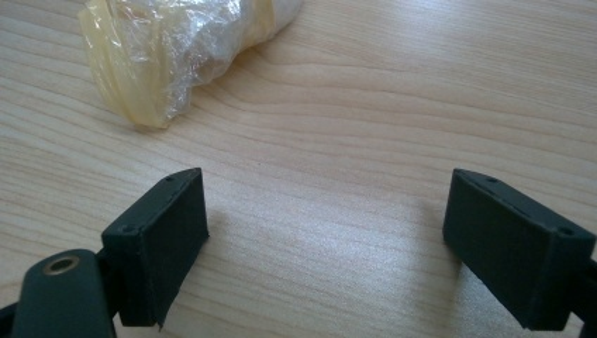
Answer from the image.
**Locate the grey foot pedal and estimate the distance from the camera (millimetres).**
The camera can't see the grey foot pedal from here.

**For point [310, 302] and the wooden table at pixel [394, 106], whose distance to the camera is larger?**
The wooden table at pixel [394, 106].

